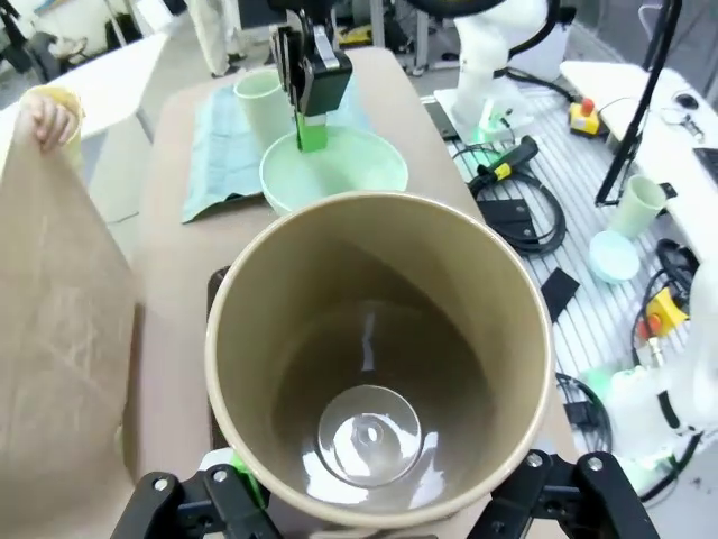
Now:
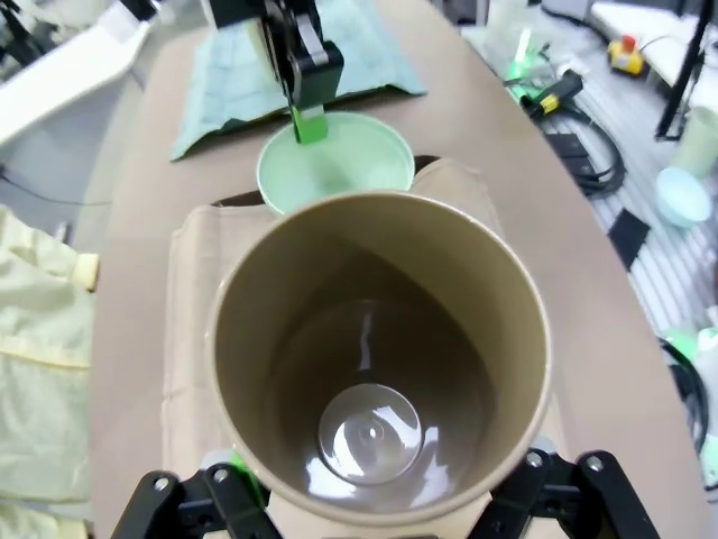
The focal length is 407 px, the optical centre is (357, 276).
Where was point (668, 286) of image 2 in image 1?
[591, 335]
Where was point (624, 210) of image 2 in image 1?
[558, 269]
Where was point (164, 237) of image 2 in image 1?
[181, 291]
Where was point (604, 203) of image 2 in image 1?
[540, 263]
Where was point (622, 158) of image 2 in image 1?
[565, 219]
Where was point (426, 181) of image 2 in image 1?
hidden
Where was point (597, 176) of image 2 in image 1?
[537, 239]
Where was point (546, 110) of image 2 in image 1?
[500, 177]
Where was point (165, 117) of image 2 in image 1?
[174, 178]
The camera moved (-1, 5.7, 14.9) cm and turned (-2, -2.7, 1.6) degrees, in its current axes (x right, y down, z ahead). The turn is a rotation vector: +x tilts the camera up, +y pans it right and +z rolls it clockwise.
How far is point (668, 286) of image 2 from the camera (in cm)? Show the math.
Same point in image 1: (591, 335)
Lens distortion: too large to triangulate
Estimated depth ≈ 49.2 cm
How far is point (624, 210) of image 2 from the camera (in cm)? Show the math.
Same point in image 1: (558, 269)
Lens distortion: too large to triangulate
Estimated depth ≈ 55.3 cm
